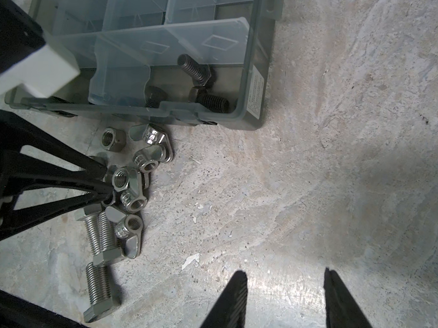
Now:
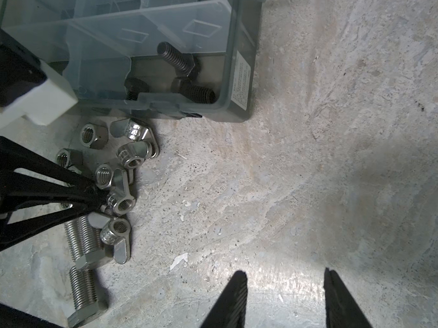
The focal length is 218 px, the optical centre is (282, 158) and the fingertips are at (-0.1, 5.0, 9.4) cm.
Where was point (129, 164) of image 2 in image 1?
[145, 168]
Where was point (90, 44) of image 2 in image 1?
[115, 54]
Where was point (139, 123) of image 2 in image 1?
[156, 128]
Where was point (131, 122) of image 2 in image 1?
[149, 127]
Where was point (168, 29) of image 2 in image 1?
[188, 42]
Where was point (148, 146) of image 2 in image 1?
[162, 150]
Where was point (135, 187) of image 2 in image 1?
[150, 189]
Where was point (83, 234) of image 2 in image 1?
[102, 231]
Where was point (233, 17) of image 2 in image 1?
[251, 34]
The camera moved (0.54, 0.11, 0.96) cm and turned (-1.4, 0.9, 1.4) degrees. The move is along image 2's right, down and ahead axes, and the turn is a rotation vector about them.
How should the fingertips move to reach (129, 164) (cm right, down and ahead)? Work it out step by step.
In image 1: (145, 168)
Lens distortion: small
Corrected for the turn = (145, 168) rotated by (1.4, -0.9, -1.4) degrees = (141, 166)
Parallax in x = 141 - 129 = 12 px
Pixels from centre = 141 - 282 = -141 px
Depth = (focal length * move right - pixels from centre * move ahead) / parallax = (218 * 0.54 - (-141) * 0.96) / 12 = (117.72 - (-135.36)) / 12 = 253.08 / 12 = 21.1 cm
Right of the camera = (x - centre x) * depth / focal length = (129 - 282) * 21.1 / 218 = -14.8 cm
Down from the camera = (y - centre y) * depth / focal length = (164 - 158) * 21.1 / 218 = 0.6 cm
Offset = (right, down, depth) - fingertips = (-14.8, 0.6, 21.1) - (-0.1, 5.0, 9.4) = (-14.7, -4.4, 11.7) cm
Between the fingers? no
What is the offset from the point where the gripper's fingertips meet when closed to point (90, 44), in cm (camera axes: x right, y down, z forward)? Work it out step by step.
In image 1: (115, 54)
Lens distortion: small
Corrected for the turn = (115, 54) rotated by (1.4, -0.9, -1.4) degrees = (105, 50)
Parallax in x = 105 - 90 = 15 px
Pixels from centre = 105 - 282 = -177 px
Depth = (focal length * move right - pixels from centre * move ahead) / parallax = (218 * 0.54 - (-177) * 0.96) / 15 = (117.72 - (-169.92)) / 15 = 287.64 / 15 = 19.2 cm
Right of the camera ~ -17.0 cm
Down from the camera ~ -9.5 cm
Offset = (right, down, depth) - fingertips = (-17.0, -9.5, 19.2) - (-0.1, 5.0, 9.4) = (-16.9, -14.5, 9.8) cm
Between the fingers? no
